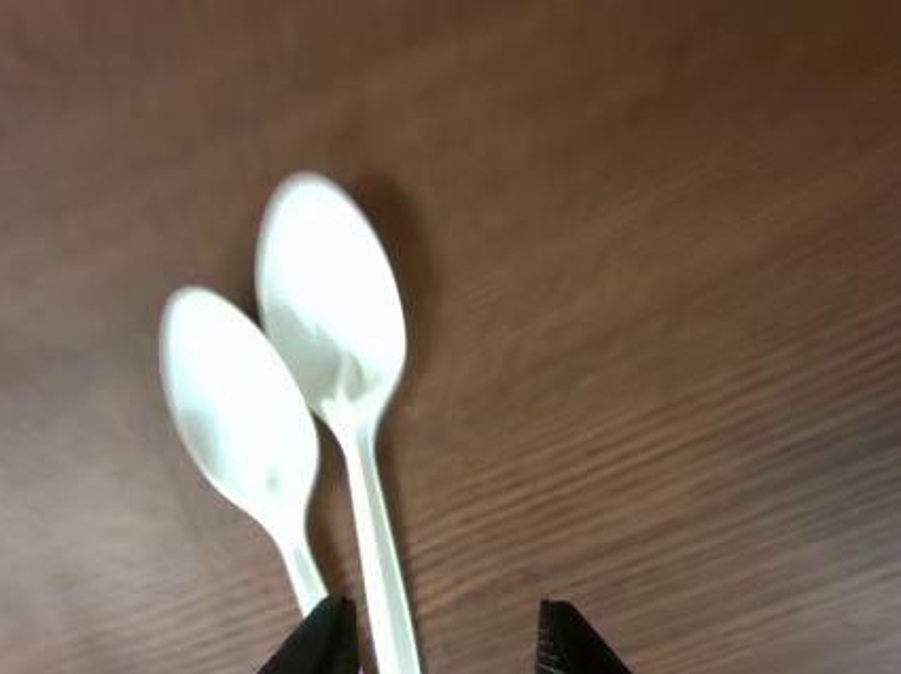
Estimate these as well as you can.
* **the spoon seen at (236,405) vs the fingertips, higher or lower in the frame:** higher
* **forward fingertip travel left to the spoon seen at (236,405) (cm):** 9
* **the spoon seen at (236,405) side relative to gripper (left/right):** left
